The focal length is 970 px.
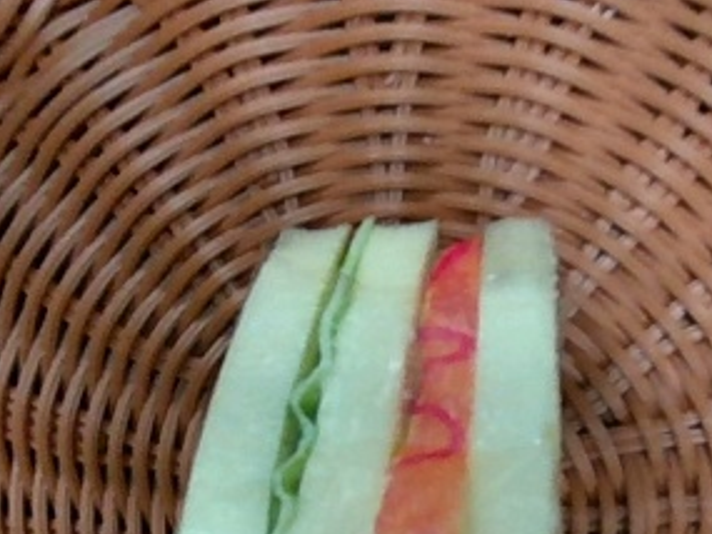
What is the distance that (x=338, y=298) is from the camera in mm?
151

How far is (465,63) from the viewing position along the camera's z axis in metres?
0.172

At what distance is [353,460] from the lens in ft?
0.426

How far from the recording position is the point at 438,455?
0.419 ft

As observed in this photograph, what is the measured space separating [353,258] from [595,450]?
0.057 metres

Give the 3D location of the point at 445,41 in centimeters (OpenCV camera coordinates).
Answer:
(1.6, -3.8, 17.2)

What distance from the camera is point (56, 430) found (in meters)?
0.189

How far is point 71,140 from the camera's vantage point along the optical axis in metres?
0.184

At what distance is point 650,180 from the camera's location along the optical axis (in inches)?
6.63

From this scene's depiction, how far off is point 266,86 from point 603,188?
0.062 metres

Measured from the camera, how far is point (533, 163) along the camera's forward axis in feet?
0.561

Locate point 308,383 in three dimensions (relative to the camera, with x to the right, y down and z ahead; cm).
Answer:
(-0.7, 1.7, 14.2)

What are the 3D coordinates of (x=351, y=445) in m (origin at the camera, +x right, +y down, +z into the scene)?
(-0.001, 0.025, 0.132)

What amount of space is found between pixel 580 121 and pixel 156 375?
0.091 metres

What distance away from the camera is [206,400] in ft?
0.605

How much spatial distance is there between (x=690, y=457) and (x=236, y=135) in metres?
0.100

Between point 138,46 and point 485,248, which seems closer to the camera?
point 485,248

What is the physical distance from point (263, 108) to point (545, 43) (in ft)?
0.165

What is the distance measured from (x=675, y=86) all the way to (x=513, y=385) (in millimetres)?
66

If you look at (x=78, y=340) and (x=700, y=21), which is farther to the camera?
(x=78, y=340)
